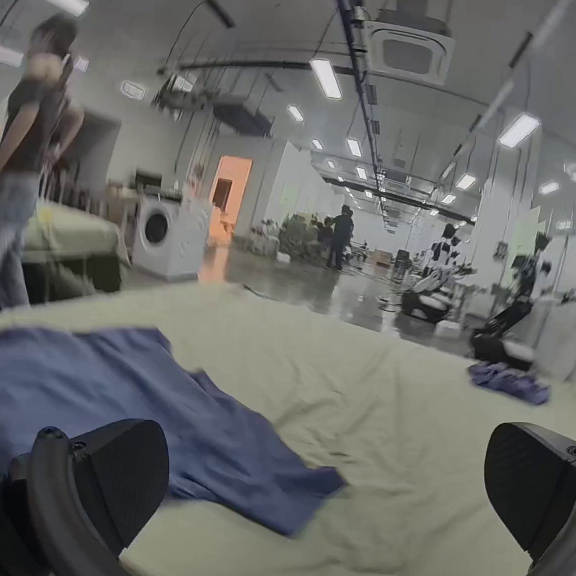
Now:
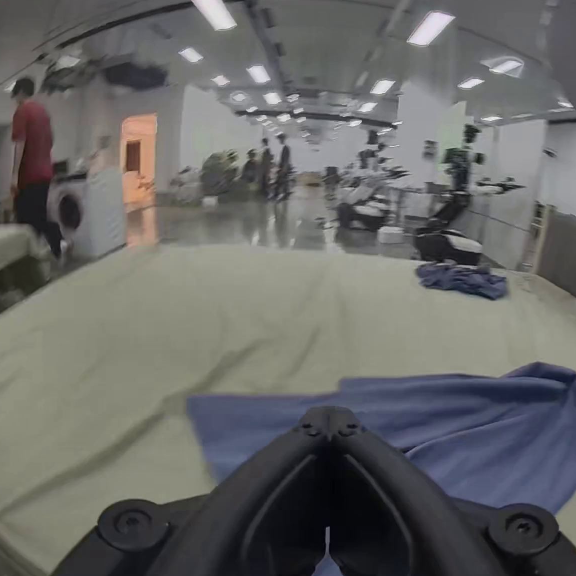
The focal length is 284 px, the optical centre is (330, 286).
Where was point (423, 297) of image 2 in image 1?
[471, 393]
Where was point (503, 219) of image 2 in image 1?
[559, 330]
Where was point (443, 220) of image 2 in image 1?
[502, 323]
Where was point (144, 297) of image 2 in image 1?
[226, 330]
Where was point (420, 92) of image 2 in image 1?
[501, 193]
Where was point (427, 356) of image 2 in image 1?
[465, 444]
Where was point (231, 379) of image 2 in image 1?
[297, 424]
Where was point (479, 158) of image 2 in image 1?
[546, 267]
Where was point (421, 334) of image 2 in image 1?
[463, 425]
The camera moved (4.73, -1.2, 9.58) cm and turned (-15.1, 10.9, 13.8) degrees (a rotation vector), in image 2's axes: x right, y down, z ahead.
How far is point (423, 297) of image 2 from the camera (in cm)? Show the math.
Match in image 1: (471, 393)
Lens distortion: too large to triangulate
Depth ≈ 81.0 cm
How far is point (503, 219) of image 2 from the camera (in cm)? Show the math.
Match in image 1: (559, 330)
Lens distortion: too large to triangulate
Depth ≈ 300.3 cm
